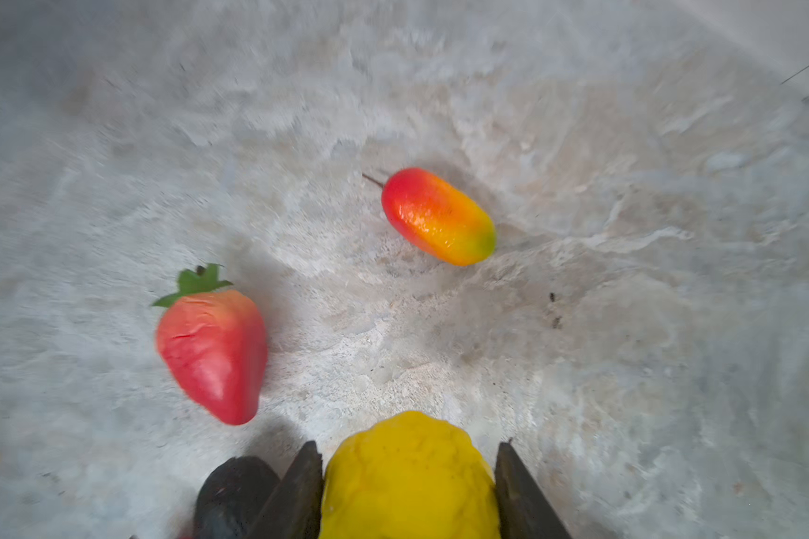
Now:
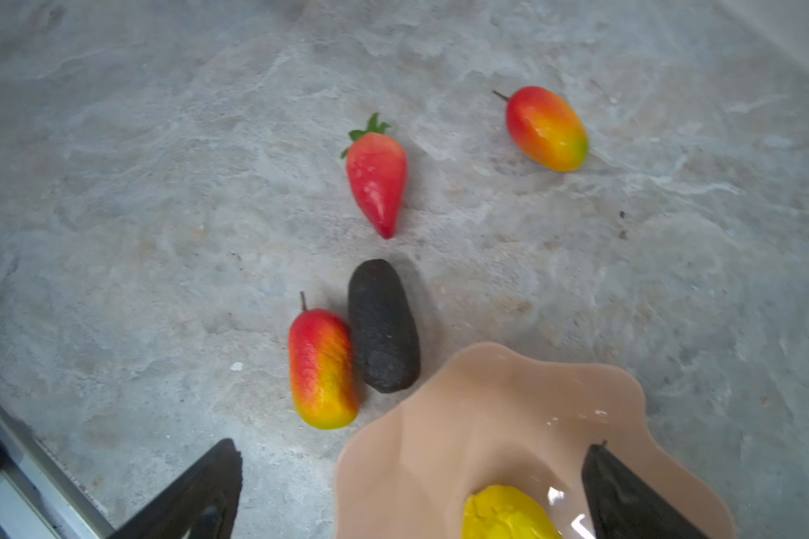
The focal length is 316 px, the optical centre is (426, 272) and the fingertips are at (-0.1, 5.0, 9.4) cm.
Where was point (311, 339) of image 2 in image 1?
out of view
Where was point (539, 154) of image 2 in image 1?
[435, 251]
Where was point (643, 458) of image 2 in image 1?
out of view
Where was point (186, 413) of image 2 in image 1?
out of view
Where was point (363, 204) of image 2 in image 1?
[194, 392]
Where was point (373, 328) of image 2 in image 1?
out of view
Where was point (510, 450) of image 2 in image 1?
out of view
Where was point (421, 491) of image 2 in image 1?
out of view
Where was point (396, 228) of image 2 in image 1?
[251, 405]
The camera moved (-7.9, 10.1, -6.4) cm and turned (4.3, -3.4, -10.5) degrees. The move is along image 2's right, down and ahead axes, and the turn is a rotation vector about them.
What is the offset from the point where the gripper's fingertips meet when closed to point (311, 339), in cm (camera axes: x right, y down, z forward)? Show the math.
Same point in image 1: out of view, so can't triangulate
Depth ≈ 21.8 cm
Right of the camera ≈ -7.9 cm
Down from the camera ≈ 4.3 cm
From the fingertips = (right, down, depth) - fingertips = (-7.9, 4.3, 21.8) - (-0.1, 5.0, 9.4) = (-7.8, -0.7, 12.4) cm
Between the fingers? no
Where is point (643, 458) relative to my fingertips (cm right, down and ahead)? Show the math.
Same point in image 1: out of view, so can't triangulate
Depth ≈ 20.1 cm
Right of the camera ≈ 14.0 cm
Down from the camera ≈ 11.1 cm
From the fingertips = (right, down, depth) - fingertips = (14.0, 11.1, 20.1) - (-0.1, 5.0, 9.4) = (14.1, 6.1, 10.7) cm
Between the fingers? no
